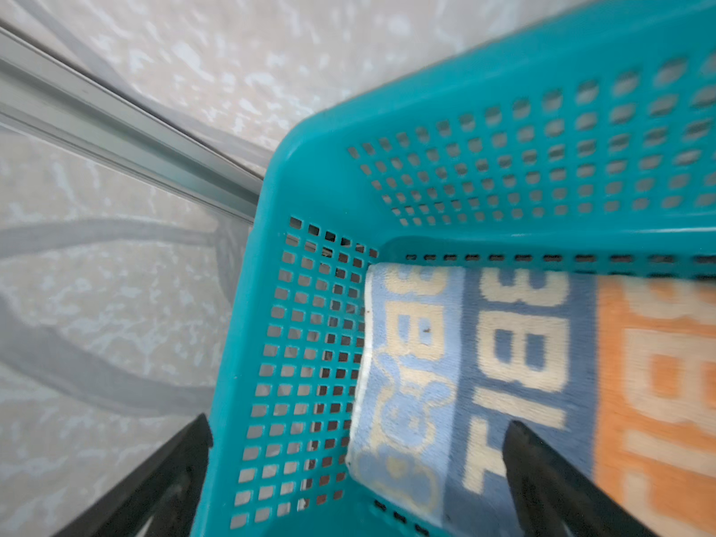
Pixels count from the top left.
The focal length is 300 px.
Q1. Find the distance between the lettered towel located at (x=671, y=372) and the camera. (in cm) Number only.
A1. 12.8

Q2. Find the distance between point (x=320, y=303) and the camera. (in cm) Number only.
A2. 20.8

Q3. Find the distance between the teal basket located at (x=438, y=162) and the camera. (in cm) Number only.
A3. 16.0

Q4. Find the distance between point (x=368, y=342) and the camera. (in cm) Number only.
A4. 21.4

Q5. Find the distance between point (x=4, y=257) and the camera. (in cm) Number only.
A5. 16.1

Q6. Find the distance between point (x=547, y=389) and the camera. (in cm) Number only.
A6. 15.1

